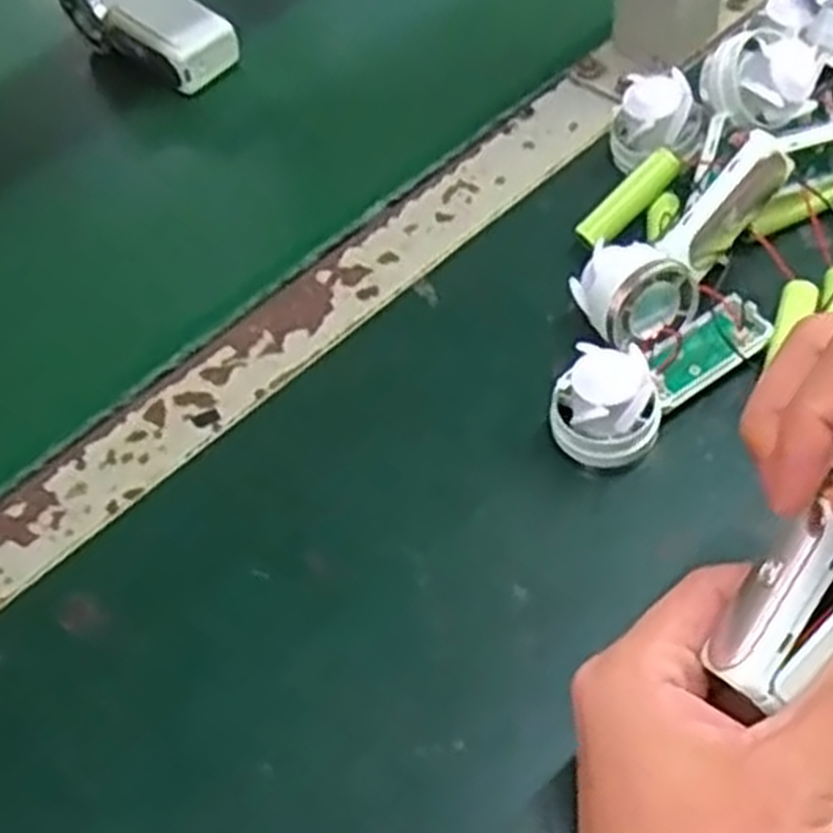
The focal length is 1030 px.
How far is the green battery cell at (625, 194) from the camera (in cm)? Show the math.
Opposite edges: (584, 245), (675, 154)
Actual size ~ 5.4 cm
Size in pixels = sqrt((675 - 584)**2 + (245 - 154)**2) = 129 px
Distance from the camera = focal length * actual size / size in pixels = 1030 * 5.4 / 129 = 43.1 cm
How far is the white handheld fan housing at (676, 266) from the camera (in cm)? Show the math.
Opposite edges: (581, 311), (791, 160)
Actual size ~ 10.0 cm
Size in pixels = sqrt((791 - 581)**2 + (311 - 160)**2) = 259 px
Distance from the camera = focal length * actual size / size in pixels = 1030 * 10.0 / 259 = 39.8 cm
